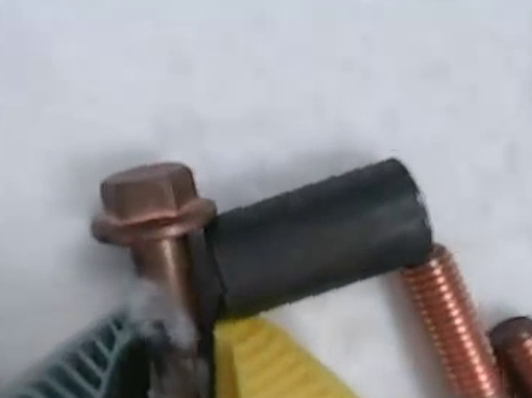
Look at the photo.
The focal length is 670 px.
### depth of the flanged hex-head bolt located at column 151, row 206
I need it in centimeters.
11 centimeters

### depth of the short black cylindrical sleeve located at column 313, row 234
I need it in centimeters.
11 centimeters

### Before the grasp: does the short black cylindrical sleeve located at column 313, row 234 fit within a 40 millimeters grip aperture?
yes

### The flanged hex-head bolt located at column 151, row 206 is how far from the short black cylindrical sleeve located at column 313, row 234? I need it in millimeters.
27 millimeters

